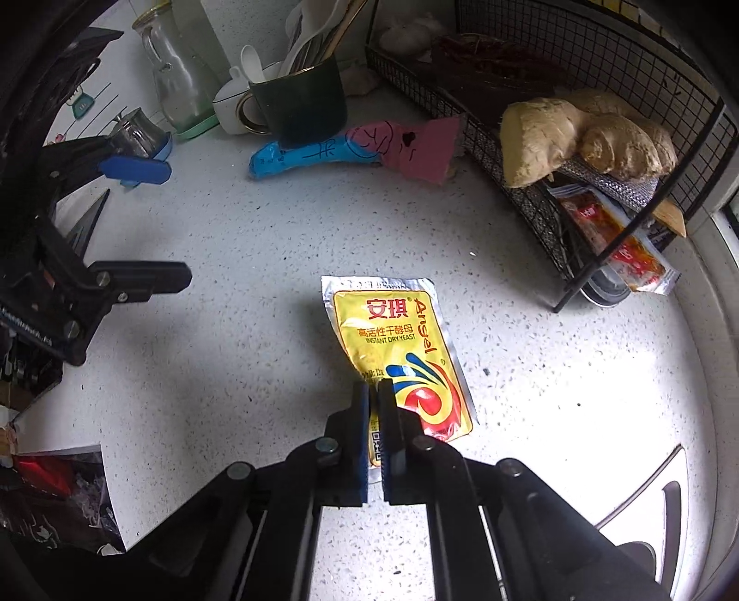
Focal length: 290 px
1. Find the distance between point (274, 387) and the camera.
Estimated at 17.7 cm.
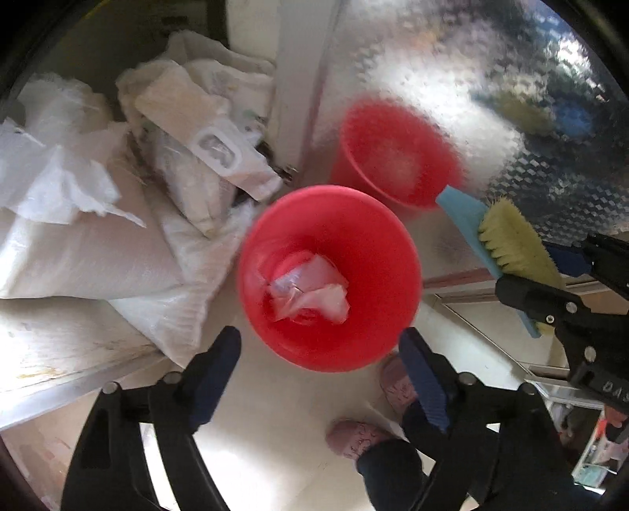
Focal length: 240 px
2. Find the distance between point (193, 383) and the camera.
Estimated at 6.8 cm.
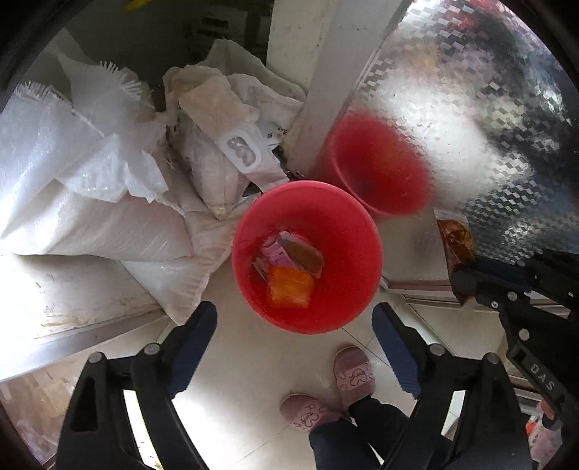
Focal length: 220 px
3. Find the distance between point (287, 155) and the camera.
Estimated at 33.4 cm.
